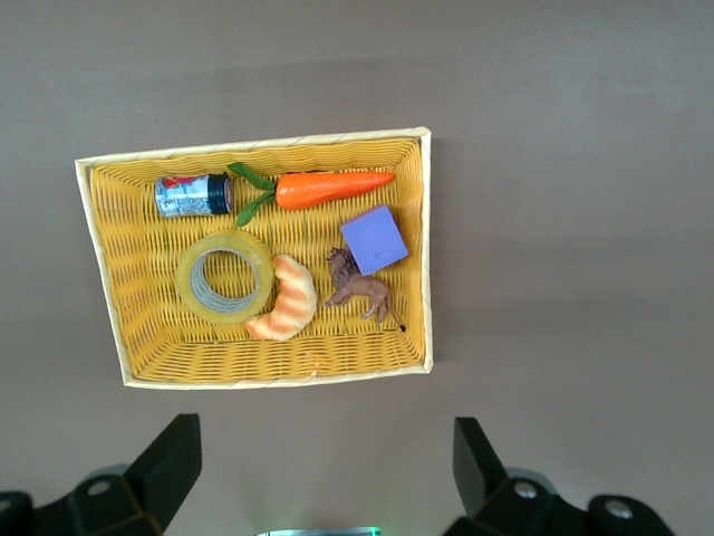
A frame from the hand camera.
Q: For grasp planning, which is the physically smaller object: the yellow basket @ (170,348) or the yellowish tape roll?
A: the yellowish tape roll
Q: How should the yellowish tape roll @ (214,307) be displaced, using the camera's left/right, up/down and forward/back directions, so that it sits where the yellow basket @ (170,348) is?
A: 7.7cm left, 6.0cm down and 4.8cm forward
